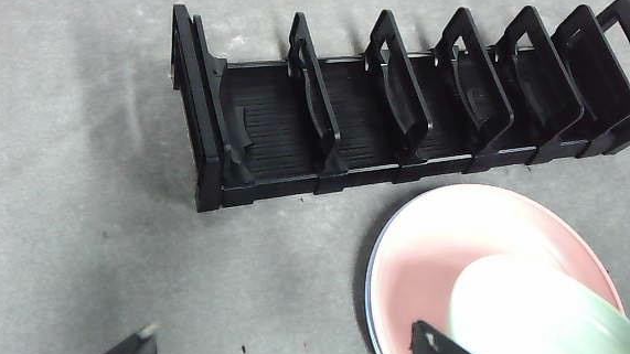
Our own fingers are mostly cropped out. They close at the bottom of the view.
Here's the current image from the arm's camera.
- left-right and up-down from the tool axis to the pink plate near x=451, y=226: right: 13.4 cm, down: 7.8 cm
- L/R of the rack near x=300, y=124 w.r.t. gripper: right
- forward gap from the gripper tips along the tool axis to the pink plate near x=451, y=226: 27.5 cm
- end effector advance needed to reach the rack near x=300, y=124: 30.5 cm
